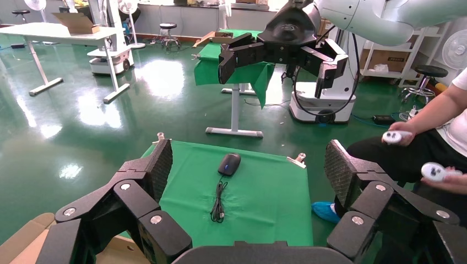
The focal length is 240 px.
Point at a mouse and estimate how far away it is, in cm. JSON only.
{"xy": [229, 163], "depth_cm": 85.1}
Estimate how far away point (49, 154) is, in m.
2.157
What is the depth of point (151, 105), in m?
3.015
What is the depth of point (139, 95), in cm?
323.2
